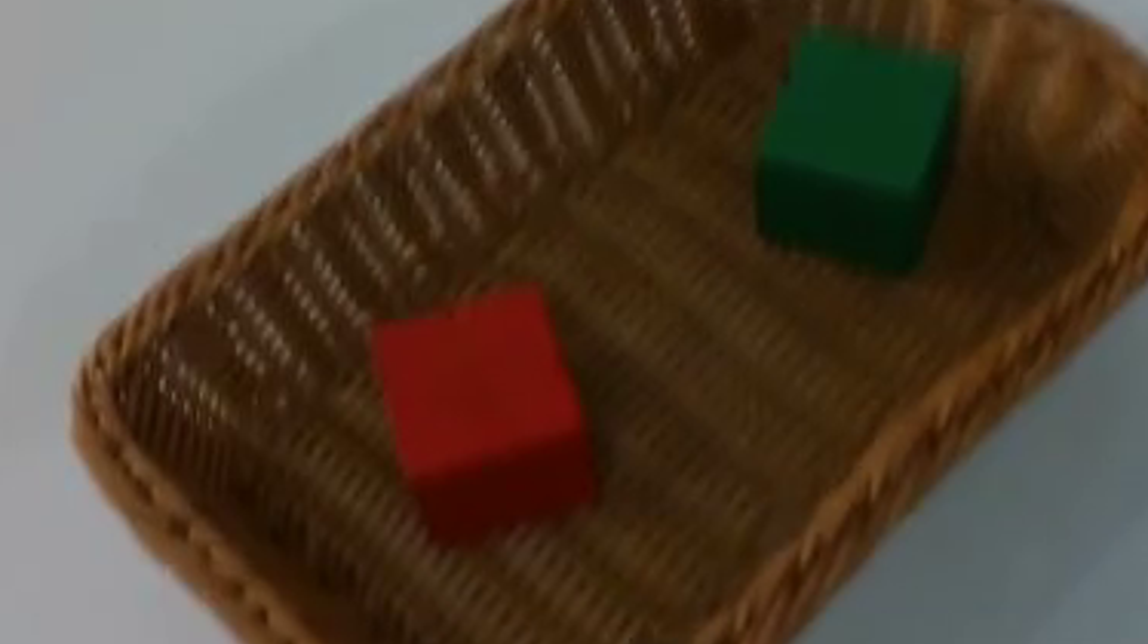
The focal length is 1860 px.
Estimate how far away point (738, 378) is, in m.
0.55
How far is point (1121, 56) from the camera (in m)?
0.53
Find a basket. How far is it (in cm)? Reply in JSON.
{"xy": [784, 403], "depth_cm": 54.3}
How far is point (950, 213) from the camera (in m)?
0.57
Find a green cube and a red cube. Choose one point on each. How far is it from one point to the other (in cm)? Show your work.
Green cube: at (857, 142), depth ~ 52.8 cm
Red cube: at (489, 427), depth ~ 49.0 cm
Gap across the image ~ 12.8 cm
Depth gap = 52.8 - 49.0 = 3.8 cm
Total distance = sqrt(gap across the image**2 + depth gap**2) = sqrt(12.8**2 + 3.8**2) = 13.4 cm
